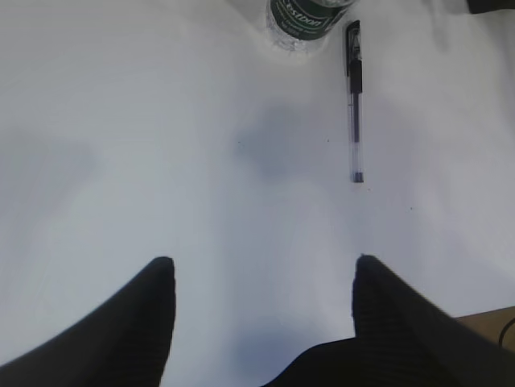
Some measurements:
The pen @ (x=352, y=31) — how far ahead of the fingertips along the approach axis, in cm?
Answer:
approximately 30 centimeters
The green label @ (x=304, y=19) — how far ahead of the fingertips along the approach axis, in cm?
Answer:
approximately 23 centimeters
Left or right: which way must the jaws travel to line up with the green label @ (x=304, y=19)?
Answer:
right
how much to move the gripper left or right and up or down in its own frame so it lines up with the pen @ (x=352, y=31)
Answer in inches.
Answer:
3 inches to the right; 3 inches up
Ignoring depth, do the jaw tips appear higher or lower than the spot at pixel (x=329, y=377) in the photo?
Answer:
higher
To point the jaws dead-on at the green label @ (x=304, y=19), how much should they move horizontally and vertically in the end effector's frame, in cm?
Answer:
3 centimeters to the right; 8 centimeters up
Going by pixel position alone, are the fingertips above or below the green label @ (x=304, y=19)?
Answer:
below
